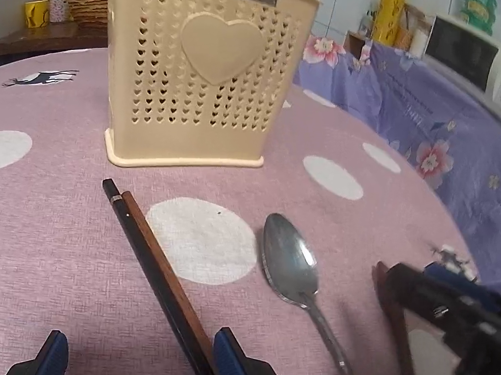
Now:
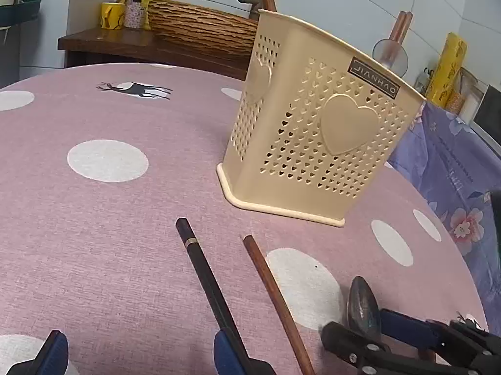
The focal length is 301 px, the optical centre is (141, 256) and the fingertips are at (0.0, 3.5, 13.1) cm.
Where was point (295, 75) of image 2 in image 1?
[134, 7]
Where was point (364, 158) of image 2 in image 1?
[261, 82]
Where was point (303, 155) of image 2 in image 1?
[178, 93]
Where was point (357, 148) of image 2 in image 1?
[244, 71]
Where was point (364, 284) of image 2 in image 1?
[283, 222]
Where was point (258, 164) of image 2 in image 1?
[127, 114]
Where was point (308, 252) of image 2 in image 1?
[208, 199]
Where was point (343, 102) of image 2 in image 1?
[205, 22]
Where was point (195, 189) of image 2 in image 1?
[75, 159]
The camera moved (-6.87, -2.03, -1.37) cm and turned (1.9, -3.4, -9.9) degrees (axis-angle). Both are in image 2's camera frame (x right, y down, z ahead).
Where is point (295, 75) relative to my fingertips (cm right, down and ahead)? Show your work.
In image 1: (134, 7)
Lens distortion: too large to triangulate
Estimated depth ≈ 14.3 cm
Right of the camera ≈ 9.6 cm
Down from the camera ≈ -11.3 cm
Offset = (right, down, depth) - fingertips = (9.6, -11.3, 14.3) - (0.0, 3.5, 13.1) = (9.6, -14.8, 1.2) cm
Is that point where the fingertips would close? no
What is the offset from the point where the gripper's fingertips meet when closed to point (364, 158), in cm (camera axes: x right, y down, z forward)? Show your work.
In image 1: (261, 82)
Lens distortion: too large to triangulate
Estimated depth ≈ 18.6 cm
Right of the camera ≈ 18.3 cm
Down from the camera ≈ -8.0 cm
Offset = (right, down, depth) - fingertips = (18.3, -8.0, 18.6) - (0.0, 3.5, 13.1) = (18.3, -11.5, 5.5) cm
Is that point where the fingertips would close? no
